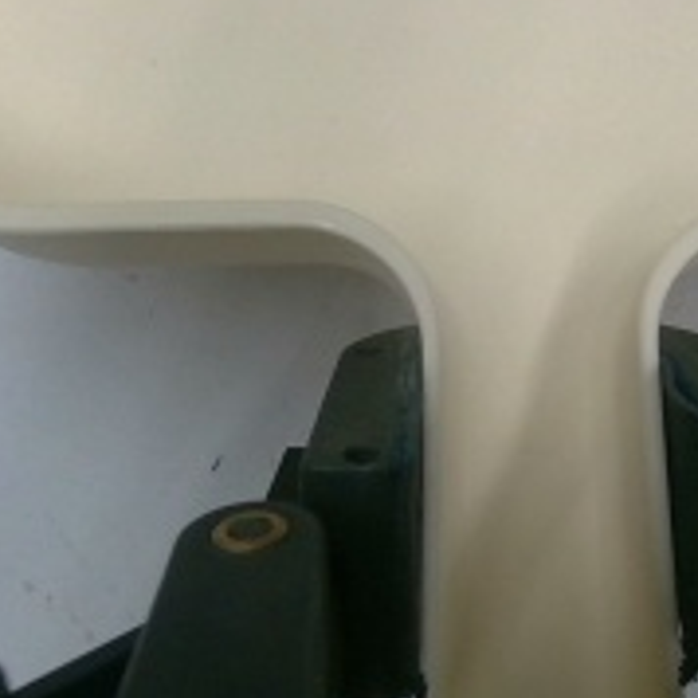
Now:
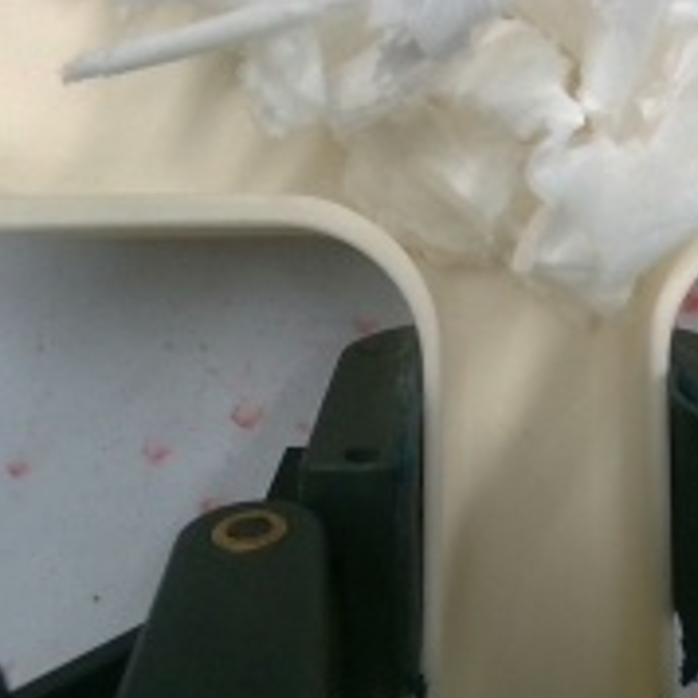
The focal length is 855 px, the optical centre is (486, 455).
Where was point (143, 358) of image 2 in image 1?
hidden
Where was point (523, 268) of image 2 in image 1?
moved
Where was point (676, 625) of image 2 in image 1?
on the gripper
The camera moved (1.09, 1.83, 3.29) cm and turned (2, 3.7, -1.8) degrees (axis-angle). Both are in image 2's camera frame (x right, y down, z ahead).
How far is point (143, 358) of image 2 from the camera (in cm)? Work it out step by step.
Same point in image 1: hidden, so can't triangulate
Depth ≈ 10.7 cm
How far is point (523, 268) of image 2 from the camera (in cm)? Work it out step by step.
Same point in image 1: it moved, so can't triangulate
Depth ≈ 9.1 cm
